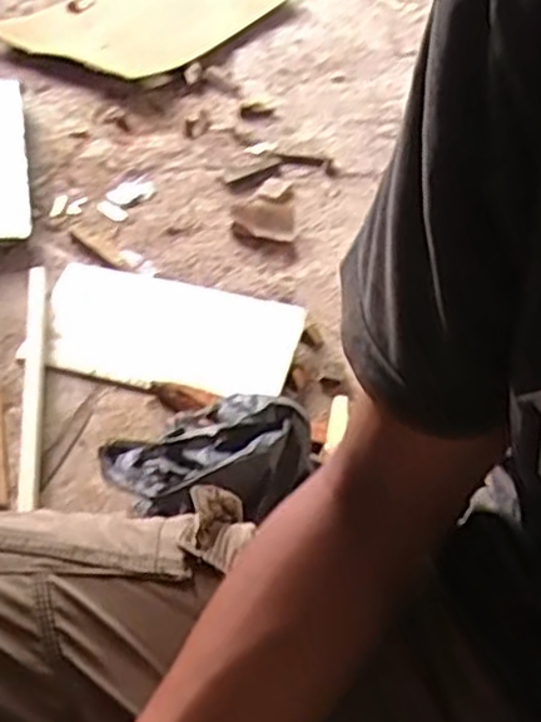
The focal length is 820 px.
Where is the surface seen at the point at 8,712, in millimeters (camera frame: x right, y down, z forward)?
(-147, 197, 434)

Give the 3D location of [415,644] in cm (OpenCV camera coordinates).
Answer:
(7.3, 14.3, 40.9)

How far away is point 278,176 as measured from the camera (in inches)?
54.24

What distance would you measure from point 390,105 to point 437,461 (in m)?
1.27

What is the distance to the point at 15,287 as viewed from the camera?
1104mm

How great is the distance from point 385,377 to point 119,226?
38.90 inches

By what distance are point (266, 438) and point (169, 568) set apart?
339mm

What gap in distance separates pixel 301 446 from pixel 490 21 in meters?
0.59

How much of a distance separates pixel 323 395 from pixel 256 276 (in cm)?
25.5

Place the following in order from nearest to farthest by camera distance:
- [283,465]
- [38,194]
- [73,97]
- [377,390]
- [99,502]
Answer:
[377,390], [283,465], [99,502], [38,194], [73,97]

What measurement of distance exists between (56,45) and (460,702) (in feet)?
5.10

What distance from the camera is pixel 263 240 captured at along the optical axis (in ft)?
4.14

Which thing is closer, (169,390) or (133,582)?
(133,582)

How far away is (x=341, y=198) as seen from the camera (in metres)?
1.35

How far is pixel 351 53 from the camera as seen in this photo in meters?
1.70

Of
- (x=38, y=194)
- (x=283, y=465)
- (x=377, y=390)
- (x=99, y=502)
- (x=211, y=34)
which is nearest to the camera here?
(x=377, y=390)

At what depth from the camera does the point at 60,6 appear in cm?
176.2

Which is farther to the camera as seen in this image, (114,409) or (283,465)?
(114,409)

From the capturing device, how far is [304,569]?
39.1cm

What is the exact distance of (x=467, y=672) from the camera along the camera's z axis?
0.40 m

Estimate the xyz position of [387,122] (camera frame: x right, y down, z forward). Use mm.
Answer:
(201, -413, 1523)

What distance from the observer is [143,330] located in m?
1.09

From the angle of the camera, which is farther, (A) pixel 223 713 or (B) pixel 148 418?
(B) pixel 148 418
